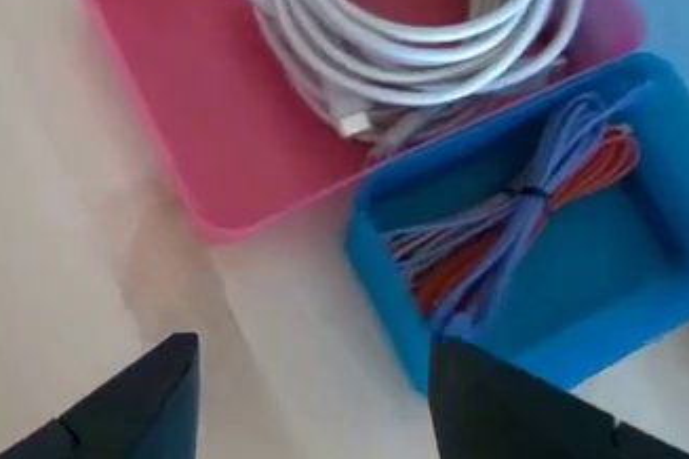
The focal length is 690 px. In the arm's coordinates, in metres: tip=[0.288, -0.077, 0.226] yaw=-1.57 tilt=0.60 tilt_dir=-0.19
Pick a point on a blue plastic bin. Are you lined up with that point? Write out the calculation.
Blue plastic bin: pixel (654, 249)
Spot straight below the gripper: (216, 390)
Gap right in the image ≈ 0.250 m
Gap up in the image ≈ 0.079 m
Image right, in the arm's axes = (cos(yaw), sin(yaw)) = (cos(-1.57), sin(-1.57)) = (0.001, -1.000)
Image up, in the arm's axes = (-sin(yaw), cos(yaw)) = (1.000, 0.001)
Move = gap right × image right + gap up × image up = 0.250 × (0.001, -1.000) + 0.079 × (1.000, 0.001) = (0.079, -0.250) m
Target = tip + move = (0.288, -0.077) + (0.079, -0.250) = (0.367, -0.327) m
Length of the move = √(0.079² + (-0.250)²) = 0.262 m
Lined up (within 0.02 m)? 0.262 ≥ 0.02, so no
